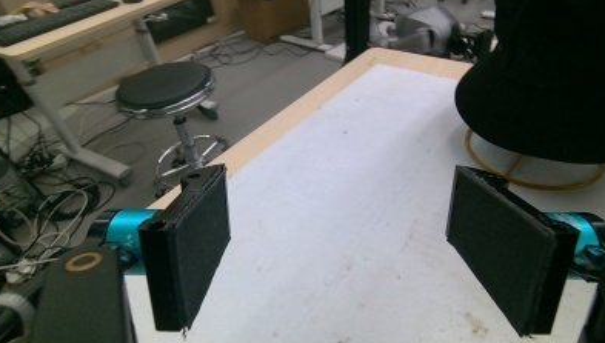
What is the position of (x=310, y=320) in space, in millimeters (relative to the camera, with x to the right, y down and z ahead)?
(7, 135, 300)

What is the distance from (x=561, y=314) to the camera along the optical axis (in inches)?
10.92

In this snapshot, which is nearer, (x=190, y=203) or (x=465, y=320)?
(x=190, y=203)

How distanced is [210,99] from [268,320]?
1820 millimetres

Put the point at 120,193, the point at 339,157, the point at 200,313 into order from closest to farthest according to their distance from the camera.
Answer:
1. the point at 200,313
2. the point at 339,157
3. the point at 120,193

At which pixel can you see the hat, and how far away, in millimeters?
(558,71), 314 millimeters

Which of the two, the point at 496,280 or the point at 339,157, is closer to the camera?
the point at 496,280

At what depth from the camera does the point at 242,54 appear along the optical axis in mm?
2413

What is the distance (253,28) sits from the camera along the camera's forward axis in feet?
8.417

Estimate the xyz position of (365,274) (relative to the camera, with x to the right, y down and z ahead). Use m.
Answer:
(0.062, 0.101, 0.327)

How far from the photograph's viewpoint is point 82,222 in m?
1.316

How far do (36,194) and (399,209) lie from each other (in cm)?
153.1

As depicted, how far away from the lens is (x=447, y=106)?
52.7cm

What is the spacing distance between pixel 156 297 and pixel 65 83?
1812mm

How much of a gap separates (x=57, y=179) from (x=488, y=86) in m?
1.781

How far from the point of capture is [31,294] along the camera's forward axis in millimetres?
63

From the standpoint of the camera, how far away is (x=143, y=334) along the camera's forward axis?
30.8 cm

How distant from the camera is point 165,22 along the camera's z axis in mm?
2401
